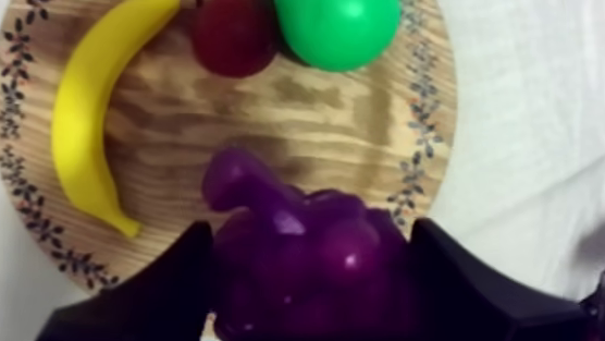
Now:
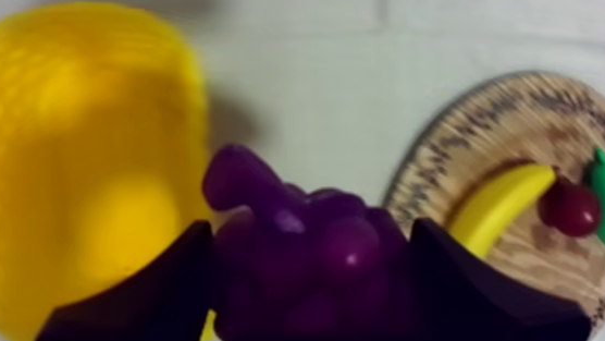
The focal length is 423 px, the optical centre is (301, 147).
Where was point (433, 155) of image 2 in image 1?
[9, 44]
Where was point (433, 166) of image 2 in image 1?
[13, 56]
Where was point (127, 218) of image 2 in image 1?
out of view
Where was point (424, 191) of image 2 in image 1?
[15, 89]
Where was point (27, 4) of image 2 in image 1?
out of view
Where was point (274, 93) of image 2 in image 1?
out of view
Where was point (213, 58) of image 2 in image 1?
out of view
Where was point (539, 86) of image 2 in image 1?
out of view
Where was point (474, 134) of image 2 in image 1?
out of view
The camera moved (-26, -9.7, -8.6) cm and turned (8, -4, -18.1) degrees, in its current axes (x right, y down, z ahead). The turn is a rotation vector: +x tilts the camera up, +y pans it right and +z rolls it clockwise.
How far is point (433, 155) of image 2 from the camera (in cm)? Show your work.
In image 1: (9, 44)
Lens distortion: too large to triangulate
Depth ≈ 33.4 cm
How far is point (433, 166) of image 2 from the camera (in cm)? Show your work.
In image 1: (13, 56)
Lens distortion: too large to triangulate
Depth ≈ 33.5 cm
